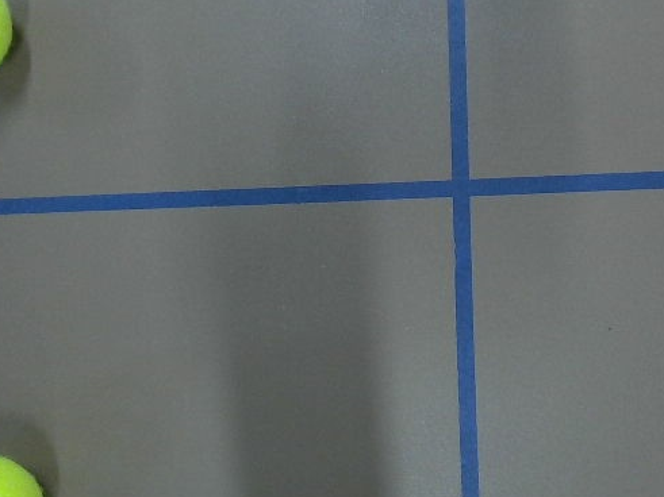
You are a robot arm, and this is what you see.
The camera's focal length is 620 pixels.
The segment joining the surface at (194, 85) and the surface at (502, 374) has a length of 0.253 metres.
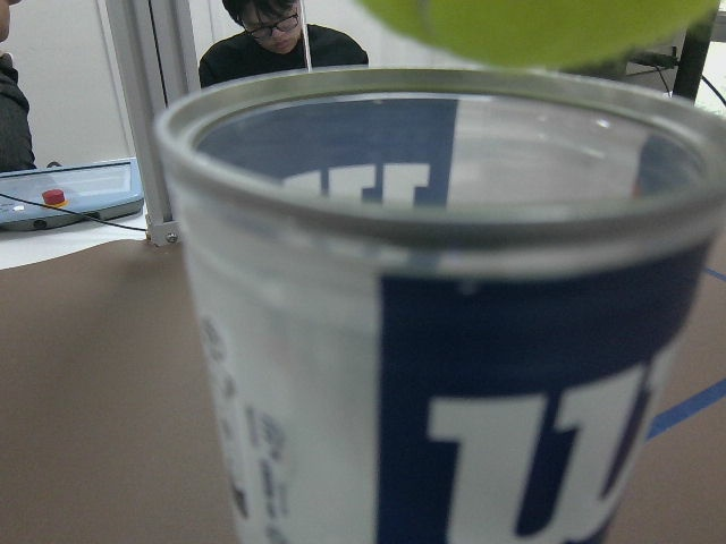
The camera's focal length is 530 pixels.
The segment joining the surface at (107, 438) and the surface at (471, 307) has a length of 0.273 metres.
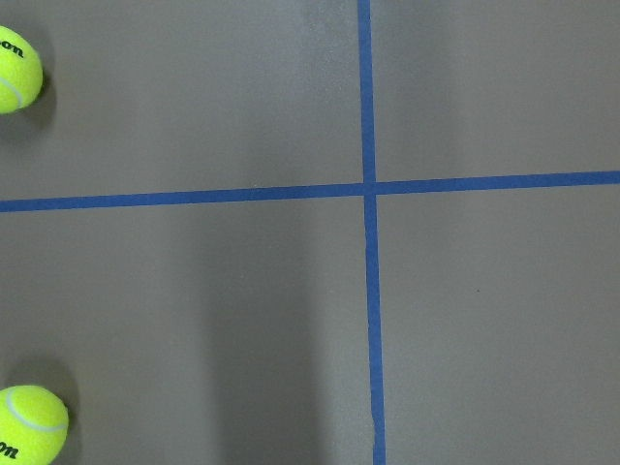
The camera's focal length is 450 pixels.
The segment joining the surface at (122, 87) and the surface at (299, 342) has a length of 0.262 metres.
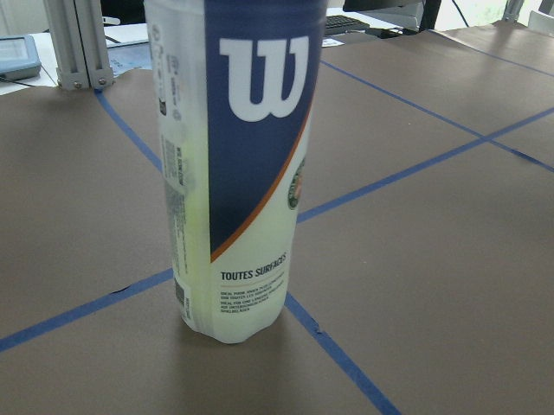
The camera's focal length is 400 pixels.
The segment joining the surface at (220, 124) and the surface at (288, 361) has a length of 0.166 metres.
